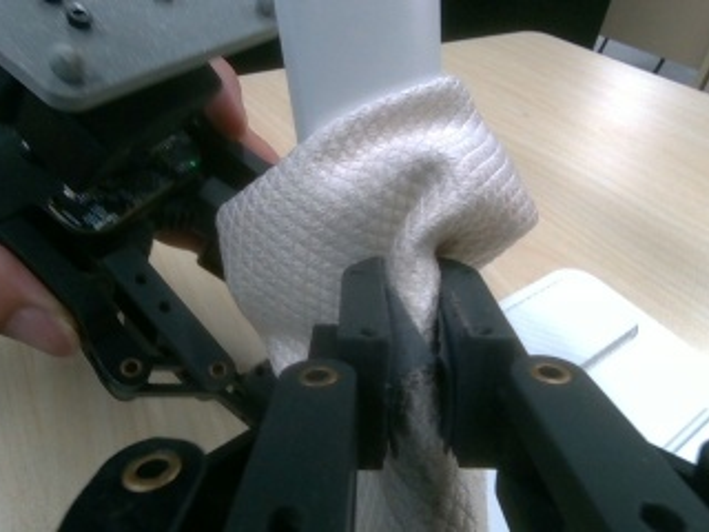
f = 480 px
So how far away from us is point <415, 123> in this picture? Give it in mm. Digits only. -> 94
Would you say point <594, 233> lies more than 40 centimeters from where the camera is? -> no
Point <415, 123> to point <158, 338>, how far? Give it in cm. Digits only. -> 9.0
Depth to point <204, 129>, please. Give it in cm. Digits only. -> 15.3
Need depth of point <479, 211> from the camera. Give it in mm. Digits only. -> 90
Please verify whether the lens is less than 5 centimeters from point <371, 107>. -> no
